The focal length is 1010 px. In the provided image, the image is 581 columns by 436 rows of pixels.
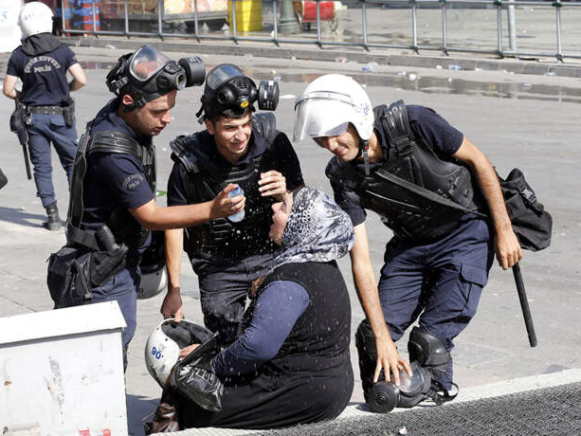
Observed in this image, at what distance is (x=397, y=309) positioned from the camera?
15.1 ft

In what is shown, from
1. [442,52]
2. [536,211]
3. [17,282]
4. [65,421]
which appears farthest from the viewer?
[442,52]

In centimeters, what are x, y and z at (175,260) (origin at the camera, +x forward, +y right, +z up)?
(461, -52, -19)

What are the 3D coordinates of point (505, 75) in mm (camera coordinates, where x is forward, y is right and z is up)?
(18014, 3826, 2537)

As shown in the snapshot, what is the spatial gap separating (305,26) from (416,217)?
71.3 ft

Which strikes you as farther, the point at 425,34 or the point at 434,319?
the point at 425,34

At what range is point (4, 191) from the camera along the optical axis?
10415 millimetres

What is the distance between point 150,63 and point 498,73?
14.7 metres

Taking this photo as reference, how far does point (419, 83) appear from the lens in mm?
17093

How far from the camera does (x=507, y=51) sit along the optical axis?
63.8ft

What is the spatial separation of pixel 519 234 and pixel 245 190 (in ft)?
4.17

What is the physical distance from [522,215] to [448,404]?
926 millimetres

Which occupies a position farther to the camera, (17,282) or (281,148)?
(17,282)

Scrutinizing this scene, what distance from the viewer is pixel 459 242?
14.9 feet

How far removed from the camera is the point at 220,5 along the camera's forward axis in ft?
82.3

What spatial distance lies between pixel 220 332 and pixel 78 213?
0.84 m

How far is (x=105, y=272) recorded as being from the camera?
14.6 ft

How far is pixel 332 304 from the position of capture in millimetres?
3912

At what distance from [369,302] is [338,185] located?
0.54 meters

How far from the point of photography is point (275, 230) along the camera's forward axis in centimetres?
402

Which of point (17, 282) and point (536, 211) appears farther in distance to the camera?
point (17, 282)

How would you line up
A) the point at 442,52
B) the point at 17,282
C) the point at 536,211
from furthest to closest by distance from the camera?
the point at 442,52 > the point at 17,282 > the point at 536,211

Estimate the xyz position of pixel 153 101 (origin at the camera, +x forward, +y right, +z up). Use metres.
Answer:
(4.31, -0.58, 0.49)
